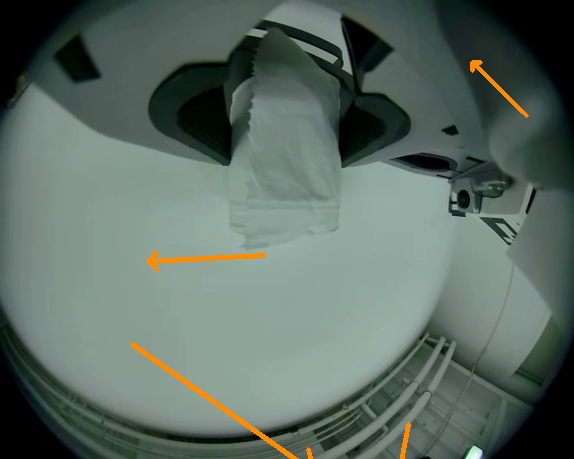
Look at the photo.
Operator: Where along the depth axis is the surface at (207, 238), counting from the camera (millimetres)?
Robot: 143 mm.
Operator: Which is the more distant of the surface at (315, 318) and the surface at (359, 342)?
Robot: The surface at (359, 342).
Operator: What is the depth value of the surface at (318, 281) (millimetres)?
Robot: 207 mm.
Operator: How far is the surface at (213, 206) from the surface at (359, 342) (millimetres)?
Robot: 480 mm.
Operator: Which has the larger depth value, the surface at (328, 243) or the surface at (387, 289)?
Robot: The surface at (387, 289).
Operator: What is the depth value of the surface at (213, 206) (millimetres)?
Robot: 139 mm.
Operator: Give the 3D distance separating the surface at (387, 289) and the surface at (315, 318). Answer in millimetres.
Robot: 203 mm.
